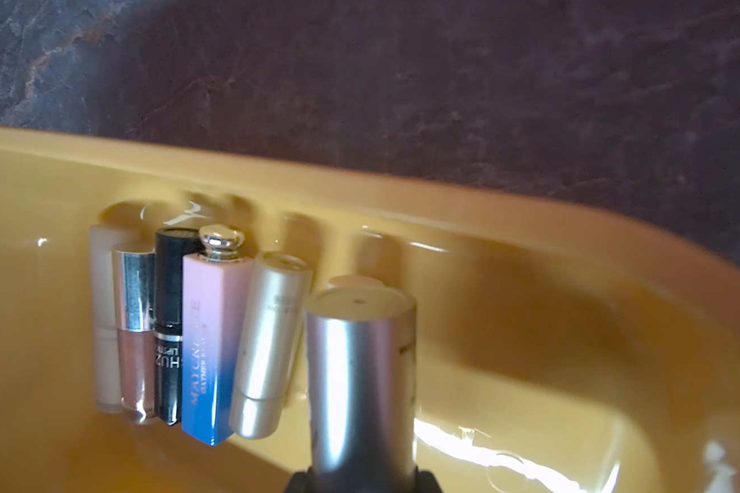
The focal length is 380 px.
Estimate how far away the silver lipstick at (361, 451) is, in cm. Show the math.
Physical size: about 2.1 cm
Edge pixels: (311, 451), (414, 451)
Apparent size = 414 - 311 = 103 px
Distance = focal length * physical size / apparent size = 380 * 2.1 / 103 = 7.7 cm
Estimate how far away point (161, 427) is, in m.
0.19
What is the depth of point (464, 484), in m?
0.13
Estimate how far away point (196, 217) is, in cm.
15.7
